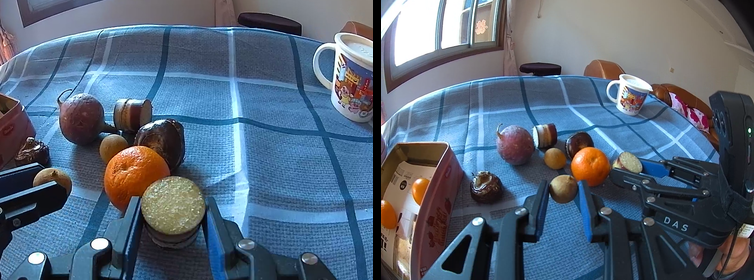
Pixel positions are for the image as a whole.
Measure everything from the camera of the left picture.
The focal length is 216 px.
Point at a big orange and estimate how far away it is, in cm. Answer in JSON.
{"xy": [135, 174], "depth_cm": 13.2}
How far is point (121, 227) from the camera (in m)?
0.089
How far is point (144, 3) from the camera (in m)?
1.343
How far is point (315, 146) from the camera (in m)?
0.184
